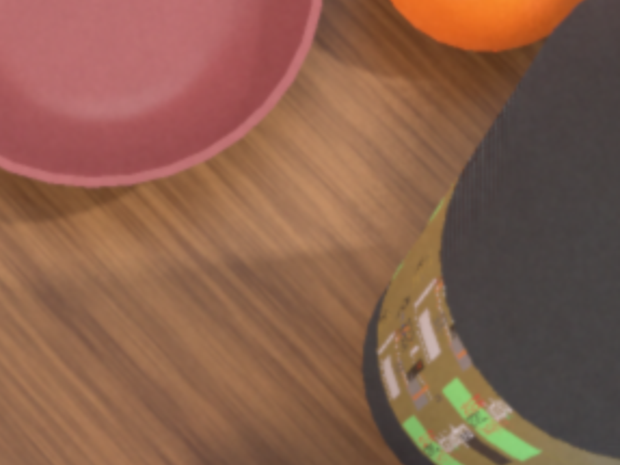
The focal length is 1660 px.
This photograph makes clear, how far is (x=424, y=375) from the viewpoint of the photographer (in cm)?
42.6

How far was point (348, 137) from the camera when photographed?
0.547m

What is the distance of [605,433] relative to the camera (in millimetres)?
347

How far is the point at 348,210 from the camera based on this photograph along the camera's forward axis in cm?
54.1

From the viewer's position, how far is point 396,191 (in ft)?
1.786

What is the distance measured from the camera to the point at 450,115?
21.73 inches

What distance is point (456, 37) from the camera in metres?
0.522

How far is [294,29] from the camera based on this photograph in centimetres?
52.2
